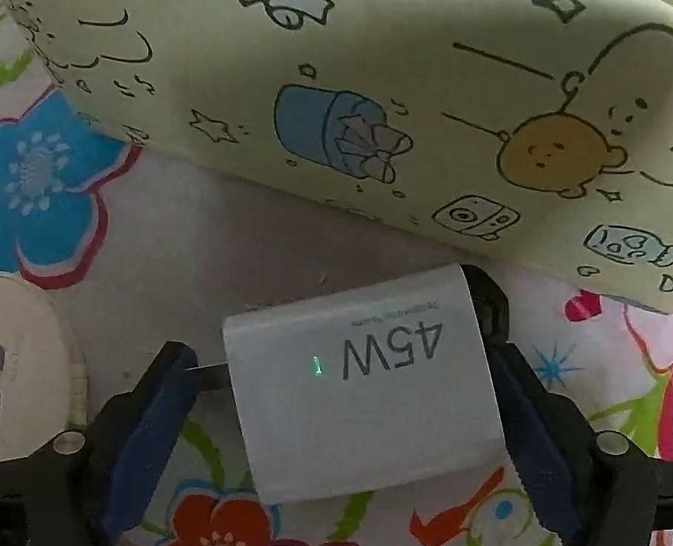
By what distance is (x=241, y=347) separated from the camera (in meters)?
0.100

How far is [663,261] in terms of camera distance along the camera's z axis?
86 millimetres

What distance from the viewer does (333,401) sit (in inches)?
3.74

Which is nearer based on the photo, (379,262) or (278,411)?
(278,411)

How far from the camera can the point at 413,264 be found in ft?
0.435

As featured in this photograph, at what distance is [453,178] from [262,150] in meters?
0.047

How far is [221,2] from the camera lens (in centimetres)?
6.1

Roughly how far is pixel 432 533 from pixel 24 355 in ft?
0.429

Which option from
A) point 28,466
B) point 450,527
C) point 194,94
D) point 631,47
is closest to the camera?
point 631,47

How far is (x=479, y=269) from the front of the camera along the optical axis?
0.128m

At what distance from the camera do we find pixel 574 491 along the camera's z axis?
64 mm

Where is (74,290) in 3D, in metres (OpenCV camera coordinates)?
(-0.084, 0.007, 0.130)

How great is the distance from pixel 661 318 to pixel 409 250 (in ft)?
0.309

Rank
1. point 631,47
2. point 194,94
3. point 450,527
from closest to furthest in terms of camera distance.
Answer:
point 631,47 → point 194,94 → point 450,527

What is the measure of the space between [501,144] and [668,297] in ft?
0.248

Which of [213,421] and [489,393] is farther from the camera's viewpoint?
[213,421]

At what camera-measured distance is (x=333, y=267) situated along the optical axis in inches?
5.21

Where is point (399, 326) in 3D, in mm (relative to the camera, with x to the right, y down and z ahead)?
(13, 11, 96)

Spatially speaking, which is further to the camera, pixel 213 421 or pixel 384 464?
pixel 213 421

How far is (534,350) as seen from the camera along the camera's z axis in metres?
0.126

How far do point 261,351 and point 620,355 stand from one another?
0.112m

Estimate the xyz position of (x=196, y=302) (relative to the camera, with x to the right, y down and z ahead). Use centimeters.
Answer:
(-4.1, 0.9, 13.0)

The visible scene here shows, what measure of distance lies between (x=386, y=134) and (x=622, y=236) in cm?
5.6
